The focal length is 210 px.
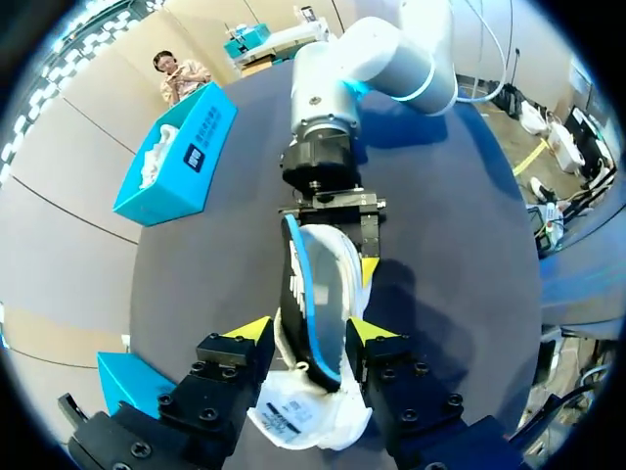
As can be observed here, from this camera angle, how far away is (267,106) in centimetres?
48.1

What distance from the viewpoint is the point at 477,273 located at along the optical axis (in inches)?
8.50

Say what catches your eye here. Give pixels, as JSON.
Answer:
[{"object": "insole", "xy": [311, 295]}]

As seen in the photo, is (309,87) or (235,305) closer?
(309,87)

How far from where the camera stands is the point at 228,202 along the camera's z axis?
39.7 centimetres

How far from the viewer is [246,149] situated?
0.437 m

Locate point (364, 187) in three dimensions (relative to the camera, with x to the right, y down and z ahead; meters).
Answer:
(0.083, -0.082, 0.311)

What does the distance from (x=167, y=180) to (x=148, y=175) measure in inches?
8.31

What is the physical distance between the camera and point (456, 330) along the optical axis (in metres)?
0.205

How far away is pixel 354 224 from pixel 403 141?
193 millimetres

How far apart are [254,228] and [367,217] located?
203 millimetres

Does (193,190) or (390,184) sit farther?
(193,190)

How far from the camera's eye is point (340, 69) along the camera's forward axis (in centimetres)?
20.4

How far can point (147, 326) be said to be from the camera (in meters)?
0.381

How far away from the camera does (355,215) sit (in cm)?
25.4

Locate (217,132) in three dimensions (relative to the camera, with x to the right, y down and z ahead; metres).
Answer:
(-0.247, -0.281, 0.452)

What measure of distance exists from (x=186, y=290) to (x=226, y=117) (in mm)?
468
